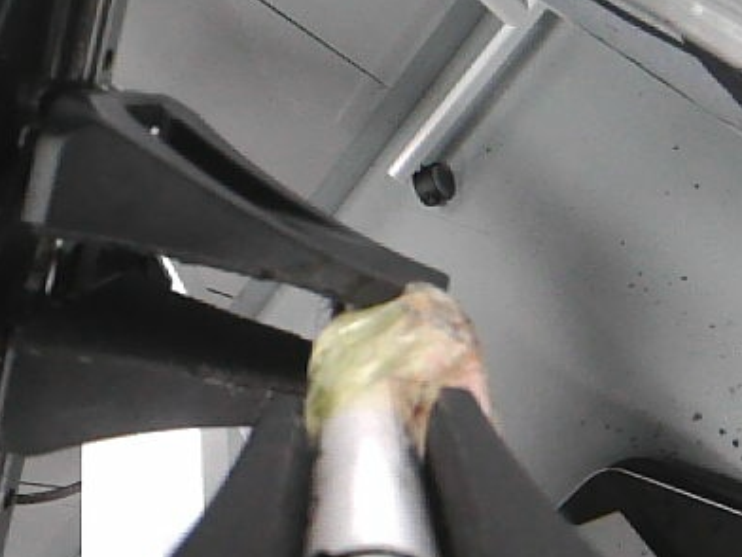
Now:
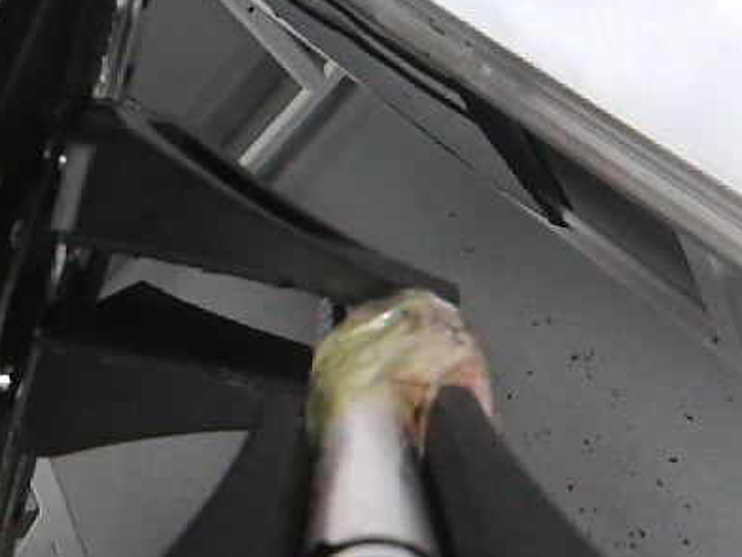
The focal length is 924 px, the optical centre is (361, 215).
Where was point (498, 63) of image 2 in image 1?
[712, 0]
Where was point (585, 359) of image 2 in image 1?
out of view
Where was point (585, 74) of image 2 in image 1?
out of view
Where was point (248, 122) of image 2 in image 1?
[452, 64]
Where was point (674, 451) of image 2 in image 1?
out of view
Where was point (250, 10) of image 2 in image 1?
out of view
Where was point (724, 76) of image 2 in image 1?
out of view
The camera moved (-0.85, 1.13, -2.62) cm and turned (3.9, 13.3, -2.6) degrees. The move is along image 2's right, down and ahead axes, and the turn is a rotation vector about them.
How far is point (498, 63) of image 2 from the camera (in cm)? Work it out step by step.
In image 1: (712, 0)
Lens distortion: small
Without the rotation = (712, 0) rotated by (-3.9, -13.3, 2.6) degrees = (487, 86)
Parallax in y = 86 - 63 = 23 px
Pixels from centre = 86 - 215 = -129 px
Depth = (focal length * move down - pixels from centre * move ahead) / parallax = (924 * 1.13 - (-129) * (-2.62)) / 23 = (1044.12 - 337.98) / 23 = 706.14 / 23 = 30.7 cm
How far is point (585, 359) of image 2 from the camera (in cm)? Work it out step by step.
In image 1: out of view, so can't triangulate
Estimated depth: about 115.1 cm
